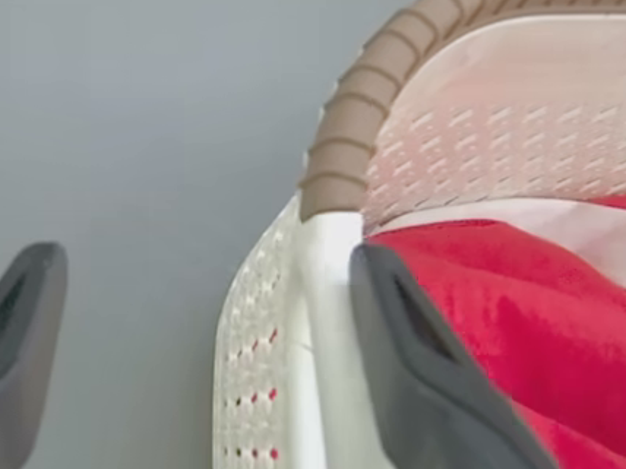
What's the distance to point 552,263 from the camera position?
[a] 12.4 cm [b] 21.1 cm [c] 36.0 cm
b

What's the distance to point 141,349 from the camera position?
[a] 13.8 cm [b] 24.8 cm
b

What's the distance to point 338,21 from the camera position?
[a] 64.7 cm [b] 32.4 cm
b

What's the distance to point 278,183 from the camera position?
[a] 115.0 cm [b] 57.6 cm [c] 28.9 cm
c

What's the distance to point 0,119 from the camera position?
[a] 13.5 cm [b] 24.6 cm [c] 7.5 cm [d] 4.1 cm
b

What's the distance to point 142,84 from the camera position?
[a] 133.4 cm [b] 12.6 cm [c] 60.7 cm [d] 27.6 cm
d

